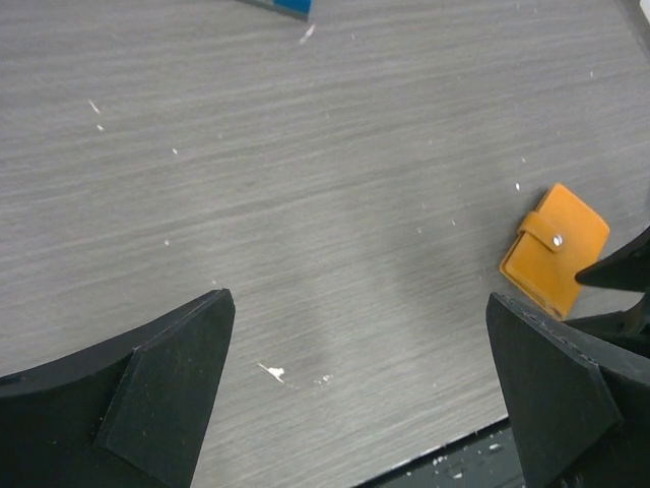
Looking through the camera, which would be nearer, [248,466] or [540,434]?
[540,434]

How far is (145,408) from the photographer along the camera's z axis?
94mm

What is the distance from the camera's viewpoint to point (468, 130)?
40.5cm

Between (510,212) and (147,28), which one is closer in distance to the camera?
(147,28)

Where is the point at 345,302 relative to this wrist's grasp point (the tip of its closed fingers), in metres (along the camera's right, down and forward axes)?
(0.006, 0.028, 0.205)

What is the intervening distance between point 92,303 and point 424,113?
312 millimetres

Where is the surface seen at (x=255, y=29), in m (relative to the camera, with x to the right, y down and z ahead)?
(-0.059, -0.185, 0.386)

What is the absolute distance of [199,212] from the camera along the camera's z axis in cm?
34.8

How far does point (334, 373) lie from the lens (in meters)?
0.342

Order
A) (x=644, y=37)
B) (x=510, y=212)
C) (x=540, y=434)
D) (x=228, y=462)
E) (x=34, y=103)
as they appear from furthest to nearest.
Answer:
1. (x=644, y=37)
2. (x=510, y=212)
3. (x=34, y=103)
4. (x=228, y=462)
5. (x=540, y=434)

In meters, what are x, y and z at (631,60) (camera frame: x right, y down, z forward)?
(0.346, -0.208, 0.462)

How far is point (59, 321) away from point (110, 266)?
0.048 metres

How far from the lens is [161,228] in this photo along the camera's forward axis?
34.1 cm

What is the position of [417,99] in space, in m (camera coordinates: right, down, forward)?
(0.087, -0.135, 0.402)

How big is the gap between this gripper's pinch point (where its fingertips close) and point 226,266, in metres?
0.213

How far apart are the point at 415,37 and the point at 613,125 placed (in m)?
0.234

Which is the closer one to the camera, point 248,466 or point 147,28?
point 248,466

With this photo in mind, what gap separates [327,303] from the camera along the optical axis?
0.351 m

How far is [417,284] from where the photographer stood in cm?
36.8

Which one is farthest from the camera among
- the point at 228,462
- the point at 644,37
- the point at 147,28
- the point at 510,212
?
the point at 644,37

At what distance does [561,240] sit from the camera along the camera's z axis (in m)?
0.375

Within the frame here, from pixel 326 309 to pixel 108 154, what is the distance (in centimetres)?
20.3

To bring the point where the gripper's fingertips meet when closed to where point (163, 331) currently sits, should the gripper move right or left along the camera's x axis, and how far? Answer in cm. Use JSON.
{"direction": "left", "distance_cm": 4.9}

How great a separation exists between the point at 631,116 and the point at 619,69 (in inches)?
2.20

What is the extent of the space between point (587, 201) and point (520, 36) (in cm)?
18.6

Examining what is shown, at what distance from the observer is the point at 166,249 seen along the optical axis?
1.112 feet

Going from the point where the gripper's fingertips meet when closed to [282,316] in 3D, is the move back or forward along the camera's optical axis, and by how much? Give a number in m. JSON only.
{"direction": "forward", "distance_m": 0.195}
